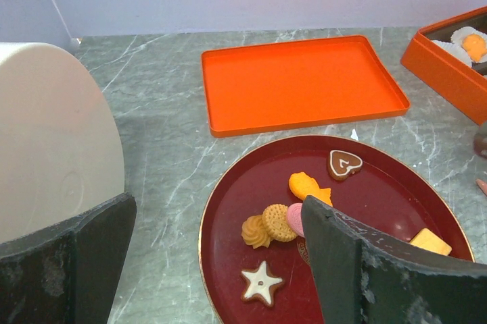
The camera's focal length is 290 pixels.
- Which piece, left or right, would the star land in if the picture were sliced top to bottom at a point between the star and the brown heart cookie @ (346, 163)?
- Left
- If the star shifted slightly left in the frame, would the horizontal distance between the star and the brown heart cookie shrink?
- No
- If the hand sits mid-frame, which side of it, right or left, has less room to spare because of the plate @ (384, 196)?
- Right
